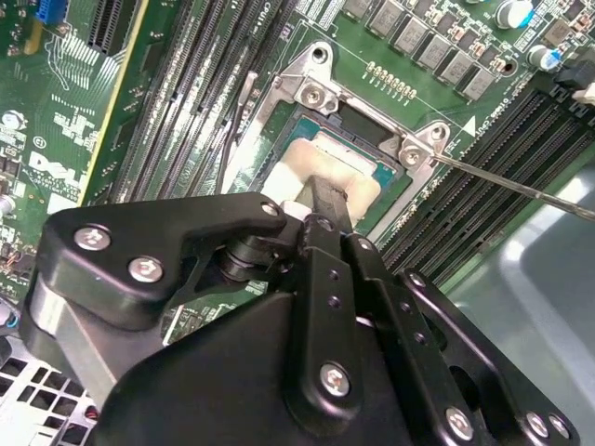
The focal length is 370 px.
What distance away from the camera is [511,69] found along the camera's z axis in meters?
0.136

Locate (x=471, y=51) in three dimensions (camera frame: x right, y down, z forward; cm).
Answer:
(6.4, -6.1, 13.2)

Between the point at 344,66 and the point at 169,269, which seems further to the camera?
the point at 344,66

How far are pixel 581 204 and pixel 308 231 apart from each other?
12.6 centimetres

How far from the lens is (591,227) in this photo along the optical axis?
0.481ft

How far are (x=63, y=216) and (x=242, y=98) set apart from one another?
0.292 ft

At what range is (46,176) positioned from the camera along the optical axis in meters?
0.162

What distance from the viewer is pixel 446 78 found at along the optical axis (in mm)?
133

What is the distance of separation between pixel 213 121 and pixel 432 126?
0.287 ft

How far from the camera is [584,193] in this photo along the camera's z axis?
0.511 feet

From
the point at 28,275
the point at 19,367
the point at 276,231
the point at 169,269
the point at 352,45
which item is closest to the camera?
the point at 169,269

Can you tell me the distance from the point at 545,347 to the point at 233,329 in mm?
129

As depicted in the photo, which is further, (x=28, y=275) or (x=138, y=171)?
(x=28, y=275)

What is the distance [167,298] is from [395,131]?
10.9 cm

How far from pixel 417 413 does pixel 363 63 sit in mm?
116

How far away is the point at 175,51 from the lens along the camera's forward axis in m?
0.133

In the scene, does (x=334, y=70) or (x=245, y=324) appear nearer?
(x=245, y=324)

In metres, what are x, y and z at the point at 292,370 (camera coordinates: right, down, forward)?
(-0.001, 0.027, 0.065)

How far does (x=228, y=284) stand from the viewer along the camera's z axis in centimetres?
10.9

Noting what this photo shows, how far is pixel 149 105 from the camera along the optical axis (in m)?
0.143

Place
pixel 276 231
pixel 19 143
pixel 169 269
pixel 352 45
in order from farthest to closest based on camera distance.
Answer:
pixel 19 143 > pixel 352 45 > pixel 276 231 > pixel 169 269

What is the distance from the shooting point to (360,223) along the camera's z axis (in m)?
0.169

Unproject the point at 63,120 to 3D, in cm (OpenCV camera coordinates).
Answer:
(-9.5, -4.1, 14.9)
